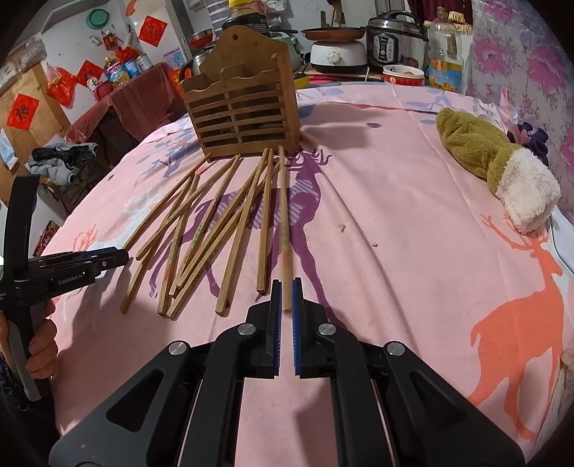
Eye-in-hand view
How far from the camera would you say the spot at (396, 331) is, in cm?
~11.5 cm.
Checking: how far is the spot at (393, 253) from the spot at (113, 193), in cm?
~47.6 cm.
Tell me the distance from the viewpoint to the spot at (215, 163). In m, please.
~0.308 m.
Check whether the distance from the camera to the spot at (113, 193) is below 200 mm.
No.
